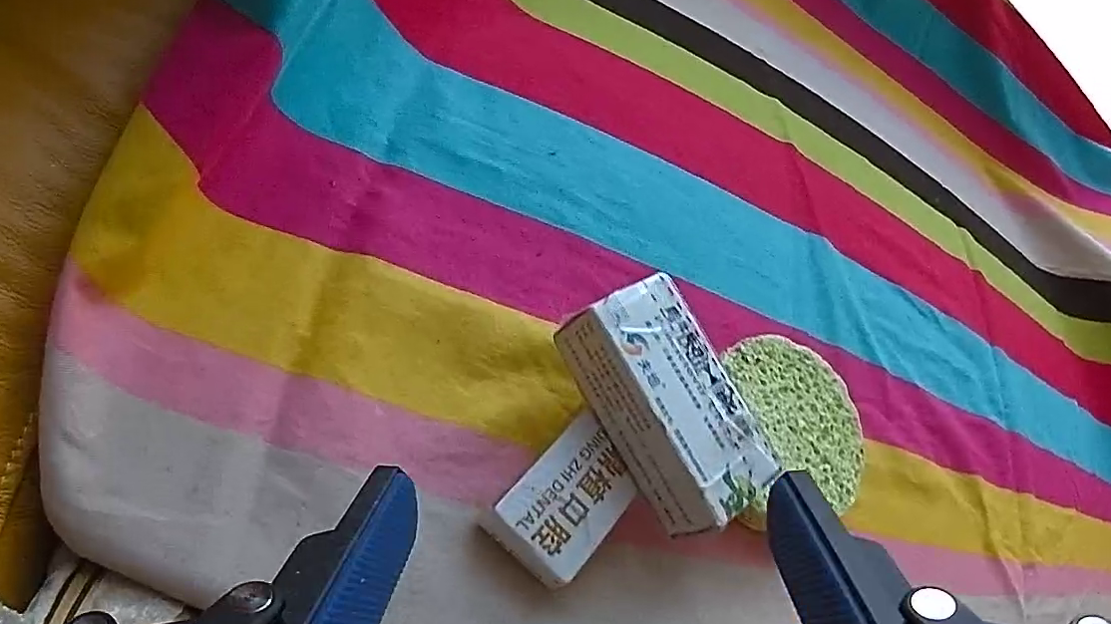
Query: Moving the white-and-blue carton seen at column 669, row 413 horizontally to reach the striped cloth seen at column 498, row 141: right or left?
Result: Left
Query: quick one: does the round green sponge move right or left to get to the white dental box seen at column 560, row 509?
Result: Left
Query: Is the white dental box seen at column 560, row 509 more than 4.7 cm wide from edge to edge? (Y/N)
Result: N
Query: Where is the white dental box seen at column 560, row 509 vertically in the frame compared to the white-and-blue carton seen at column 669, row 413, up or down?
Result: Down
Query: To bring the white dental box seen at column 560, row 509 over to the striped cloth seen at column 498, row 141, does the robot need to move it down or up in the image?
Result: Up
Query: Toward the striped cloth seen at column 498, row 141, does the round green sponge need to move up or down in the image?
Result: Up
